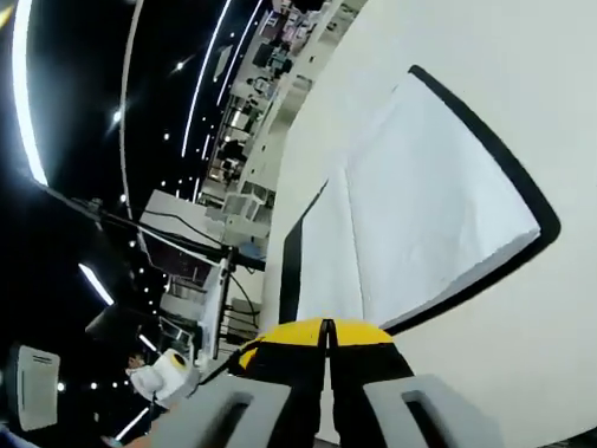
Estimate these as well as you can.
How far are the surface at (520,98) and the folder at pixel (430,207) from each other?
Approximately 13.5 cm.
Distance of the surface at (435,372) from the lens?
I'd estimate 15.0 cm.
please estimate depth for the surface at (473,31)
Maybe 17.7 cm.
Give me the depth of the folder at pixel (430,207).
It's roughly 20.2 cm from the lens.
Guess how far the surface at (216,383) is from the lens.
About 5.6 cm from the camera.
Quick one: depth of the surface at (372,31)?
I'd say 50.5 cm.
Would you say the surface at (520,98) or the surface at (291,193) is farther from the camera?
My answer is the surface at (291,193).
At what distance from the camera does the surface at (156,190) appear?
That's 466.1 cm.
